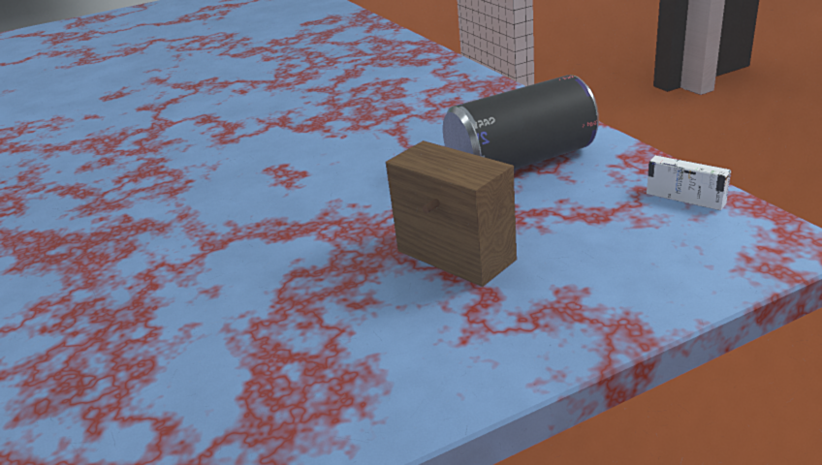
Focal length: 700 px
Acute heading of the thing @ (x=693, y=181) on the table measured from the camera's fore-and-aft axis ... 48°
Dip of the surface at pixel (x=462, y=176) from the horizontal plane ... 0°
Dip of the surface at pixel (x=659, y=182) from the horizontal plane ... 90°
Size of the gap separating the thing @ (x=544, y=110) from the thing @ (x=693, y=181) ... 6.9cm
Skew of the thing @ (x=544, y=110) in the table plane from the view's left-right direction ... 24°
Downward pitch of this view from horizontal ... 31°
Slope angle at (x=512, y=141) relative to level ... 79°
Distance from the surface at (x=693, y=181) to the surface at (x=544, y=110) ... 13.2cm
